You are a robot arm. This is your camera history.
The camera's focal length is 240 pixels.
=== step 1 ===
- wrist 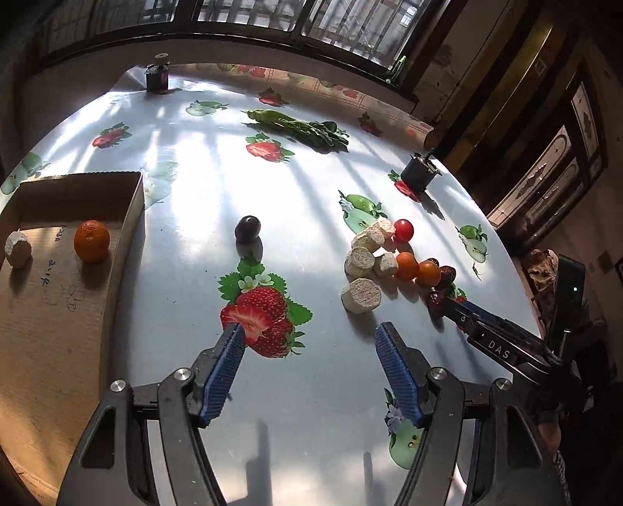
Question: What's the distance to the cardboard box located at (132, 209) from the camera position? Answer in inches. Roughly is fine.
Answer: About 6 in

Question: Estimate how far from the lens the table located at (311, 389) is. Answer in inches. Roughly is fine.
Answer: About 6 in

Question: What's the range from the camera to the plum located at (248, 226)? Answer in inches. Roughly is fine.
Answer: About 8 in

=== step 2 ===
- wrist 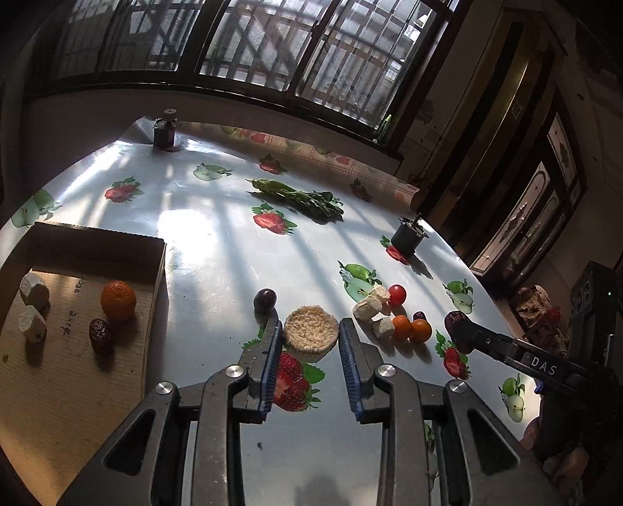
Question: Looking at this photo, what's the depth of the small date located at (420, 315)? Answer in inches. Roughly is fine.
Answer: About 12 in

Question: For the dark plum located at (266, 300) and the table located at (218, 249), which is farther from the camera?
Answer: The table

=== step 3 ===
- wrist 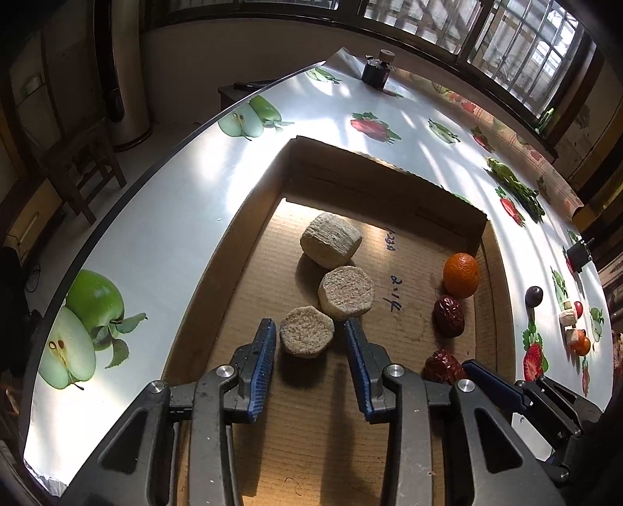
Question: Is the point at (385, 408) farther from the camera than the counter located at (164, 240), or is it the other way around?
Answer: The counter located at (164, 240)

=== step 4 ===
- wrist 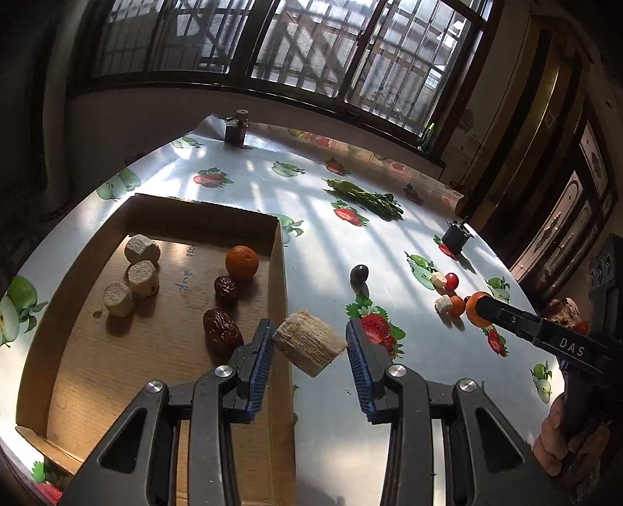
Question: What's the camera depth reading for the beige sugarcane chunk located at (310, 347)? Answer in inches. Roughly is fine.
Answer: About 4 in

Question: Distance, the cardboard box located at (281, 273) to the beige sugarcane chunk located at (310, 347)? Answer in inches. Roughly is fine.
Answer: About 5 in

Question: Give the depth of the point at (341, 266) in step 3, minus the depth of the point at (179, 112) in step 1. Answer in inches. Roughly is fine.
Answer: -7 in

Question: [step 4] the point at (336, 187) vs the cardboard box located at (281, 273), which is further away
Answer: The point at (336, 187)

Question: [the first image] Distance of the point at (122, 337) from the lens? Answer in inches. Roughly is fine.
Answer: About 5 in

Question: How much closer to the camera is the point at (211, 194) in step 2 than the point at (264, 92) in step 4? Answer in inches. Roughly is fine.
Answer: 28 in

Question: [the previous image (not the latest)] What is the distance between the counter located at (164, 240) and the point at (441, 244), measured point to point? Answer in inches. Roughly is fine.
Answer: About 9 in

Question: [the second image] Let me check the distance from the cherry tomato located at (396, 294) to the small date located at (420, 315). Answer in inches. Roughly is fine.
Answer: About 2 in

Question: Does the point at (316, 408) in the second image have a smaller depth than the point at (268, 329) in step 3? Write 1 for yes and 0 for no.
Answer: 0

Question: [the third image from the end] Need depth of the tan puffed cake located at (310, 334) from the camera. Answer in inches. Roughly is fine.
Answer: About 4 in

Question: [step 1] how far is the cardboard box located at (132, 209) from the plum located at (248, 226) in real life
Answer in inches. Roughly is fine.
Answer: About 4 in

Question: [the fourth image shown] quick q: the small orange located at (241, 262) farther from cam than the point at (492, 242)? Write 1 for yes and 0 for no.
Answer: 0

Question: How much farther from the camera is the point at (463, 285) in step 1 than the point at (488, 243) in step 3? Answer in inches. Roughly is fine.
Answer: 5 in

